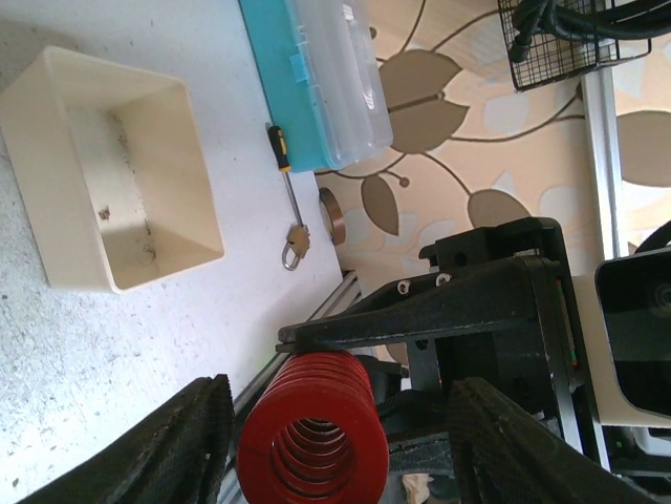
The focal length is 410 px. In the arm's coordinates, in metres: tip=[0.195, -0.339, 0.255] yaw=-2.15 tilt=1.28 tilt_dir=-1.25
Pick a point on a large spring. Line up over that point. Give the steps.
Large spring: pixel (312, 431)
Spot straight below the gripper: left of the image
Error right in the image ≈ 0.003 m
Error up in the image ≈ -0.006 m
Image right, in the arm's axes = (cos(yaw), sin(yaw)) = (cos(-2.15), sin(-2.15)) = (-0.547, -0.837)
Image up, in the arm's axes = (-sin(yaw), cos(yaw)) = (0.837, -0.547)
Move = error right · image right + error up · image up = 0.003 · (-0.547, -0.837) + (-0.006) · (0.837, -0.547) = (-0.007, 0.001) m
Target = tip + move = (0.195, -0.339) + (-0.007, 0.001) = (0.188, -0.338) m
Distance to move = √((-0.007)² + 0.001²) = 0.007 m
Lined up already (within 0.02 m)? 0.007 < 0.02, so yes
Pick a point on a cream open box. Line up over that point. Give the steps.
Cream open box: pixel (110, 200)
Spot straight below the gripper: left of the image
Error right in the image ≈ 0.079 m
Error up in the image ≈ 0.161 m
Image right, in the arm's axes = (cos(yaw), sin(yaw)) = (cos(-2.15), sin(-2.15)) = (-0.547, -0.837)
Image up, in the arm's axes = (-sin(yaw), cos(yaw)) = (0.837, -0.547)
Move = error right · image right + error up · image up = 0.079 · (-0.547, -0.837) + 0.161 · (0.837, -0.547) = (0.092, -0.154) m
Target = tip + move = (0.195, -0.339) + (0.092, -0.154) = (0.287, -0.493) m
Distance to move = √(0.092² + (-0.154)²) = 0.179 m
Lined up already (within 0.02 m)? 0.179 ≥ 0.02, so no
